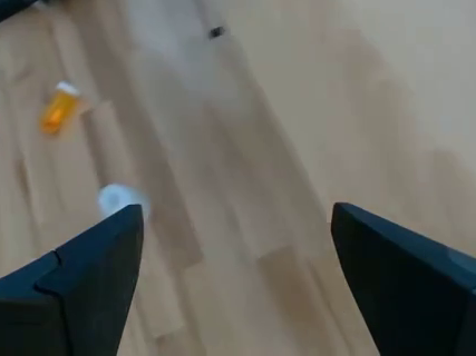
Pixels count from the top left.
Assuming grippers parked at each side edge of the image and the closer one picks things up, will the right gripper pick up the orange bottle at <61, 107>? no
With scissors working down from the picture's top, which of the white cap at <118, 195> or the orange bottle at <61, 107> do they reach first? the orange bottle
